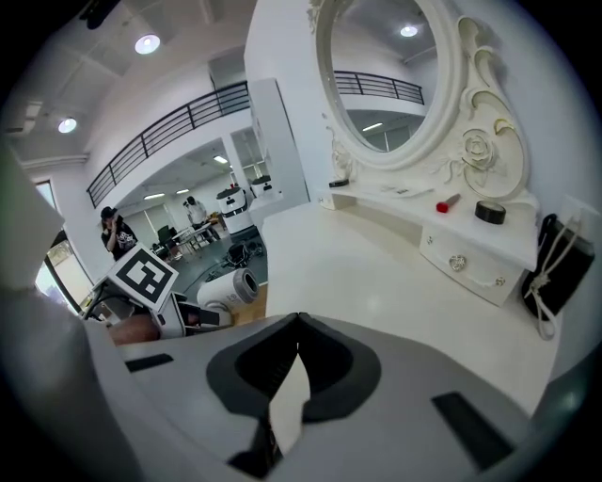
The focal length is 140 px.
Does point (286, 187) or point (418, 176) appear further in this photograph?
point (286, 187)

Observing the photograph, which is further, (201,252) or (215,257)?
(201,252)

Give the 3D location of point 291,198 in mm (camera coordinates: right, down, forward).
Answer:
(-88, -448, 1317)

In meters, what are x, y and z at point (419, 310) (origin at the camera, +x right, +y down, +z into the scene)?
(0.157, 0.086, 0.145)

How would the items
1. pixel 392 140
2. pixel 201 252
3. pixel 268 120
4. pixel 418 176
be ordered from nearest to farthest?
1. pixel 418 176
2. pixel 392 140
3. pixel 268 120
4. pixel 201 252

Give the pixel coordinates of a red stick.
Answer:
(447, 203)

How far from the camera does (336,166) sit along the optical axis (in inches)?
22.29

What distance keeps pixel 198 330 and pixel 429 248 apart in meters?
0.372

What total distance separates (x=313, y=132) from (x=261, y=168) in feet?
11.701

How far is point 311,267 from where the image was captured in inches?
11.64

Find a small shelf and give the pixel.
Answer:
(490,268)

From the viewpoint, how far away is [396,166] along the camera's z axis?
0.296m

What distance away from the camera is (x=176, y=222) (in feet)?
11.857

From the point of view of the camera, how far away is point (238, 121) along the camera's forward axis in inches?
95.99

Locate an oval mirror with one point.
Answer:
[390, 75]

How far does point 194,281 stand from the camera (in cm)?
192.4

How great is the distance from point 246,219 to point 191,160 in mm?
2759

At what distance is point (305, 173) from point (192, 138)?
3.272 metres

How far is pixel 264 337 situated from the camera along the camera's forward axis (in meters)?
0.072

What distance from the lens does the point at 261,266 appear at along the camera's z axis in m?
1.758
